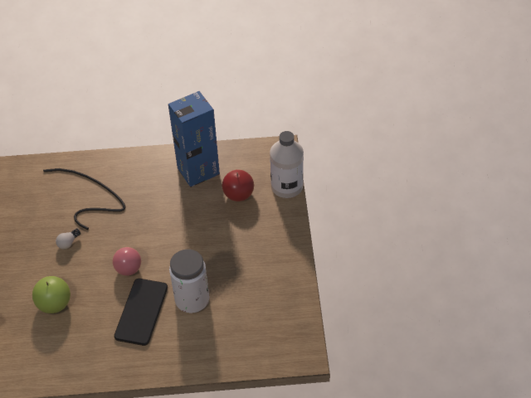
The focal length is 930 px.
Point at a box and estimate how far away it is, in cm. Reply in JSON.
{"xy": [194, 138], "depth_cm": 190.0}
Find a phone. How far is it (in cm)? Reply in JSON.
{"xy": [141, 312], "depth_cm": 180.1}
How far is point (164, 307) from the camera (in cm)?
181.6
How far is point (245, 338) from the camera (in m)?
1.77
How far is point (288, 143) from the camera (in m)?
1.88
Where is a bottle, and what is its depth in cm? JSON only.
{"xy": [286, 166], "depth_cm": 190.2}
